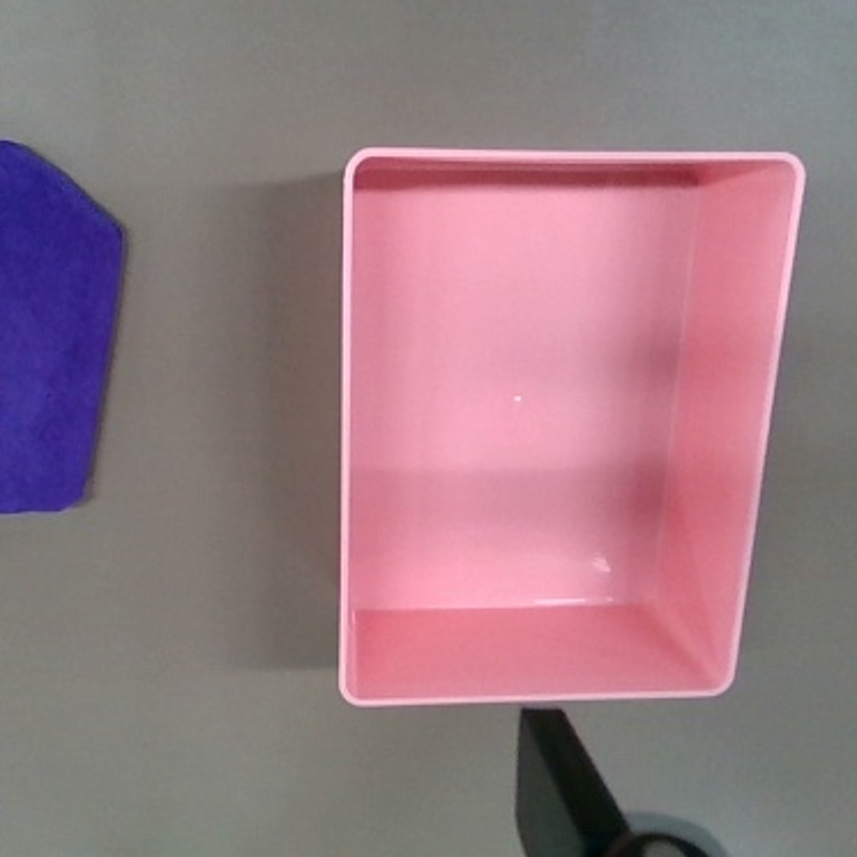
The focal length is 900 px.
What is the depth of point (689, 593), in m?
0.57
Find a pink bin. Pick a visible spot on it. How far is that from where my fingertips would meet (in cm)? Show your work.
Where the fingertips would meet: pixel (265, 724), depth ≈ 16.4 cm
Pink bin: pixel (565, 316), depth ≈ 57.5 cm
Forward = object depth − fingertip depth = 57.5 − 16.4 = 41.1 cm
Right of the fingertips ≈ 16.7 cm
Down from the fingertips ≈ -11.3 cm
Straight-line distance = √(forward² + right² + down²) = √(41.1² + 16.7² + (-11.3)²) = 45.8 cm
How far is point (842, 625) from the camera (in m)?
0.65
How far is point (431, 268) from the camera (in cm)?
56.5
